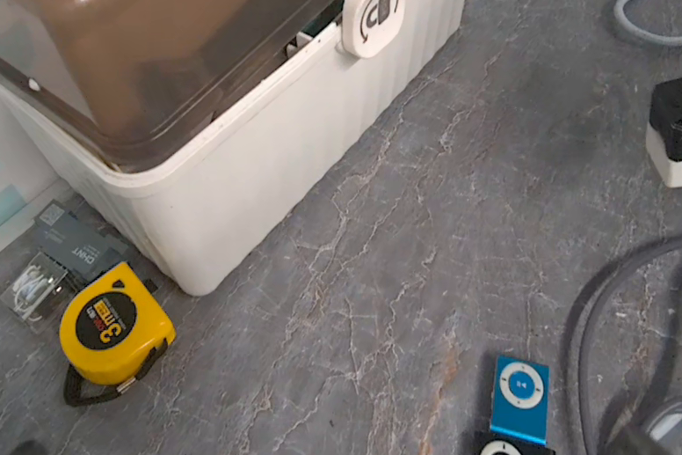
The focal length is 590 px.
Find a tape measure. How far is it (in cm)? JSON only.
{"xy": [119, 332], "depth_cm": 33.9}
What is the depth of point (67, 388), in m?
0.341
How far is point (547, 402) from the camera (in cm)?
32.6
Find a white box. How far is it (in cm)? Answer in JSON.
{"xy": [201, 208], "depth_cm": 31.0}
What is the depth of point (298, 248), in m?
0.394
